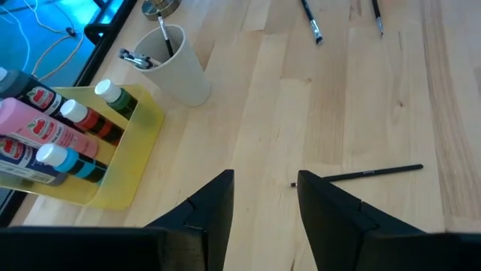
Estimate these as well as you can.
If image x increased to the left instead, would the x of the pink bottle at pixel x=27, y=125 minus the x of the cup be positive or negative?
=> positive
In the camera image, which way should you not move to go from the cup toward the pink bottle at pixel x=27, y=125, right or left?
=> right
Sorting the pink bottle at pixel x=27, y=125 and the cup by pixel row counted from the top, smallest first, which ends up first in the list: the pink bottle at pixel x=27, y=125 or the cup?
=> the cup
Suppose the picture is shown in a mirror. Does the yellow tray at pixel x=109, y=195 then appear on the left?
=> no
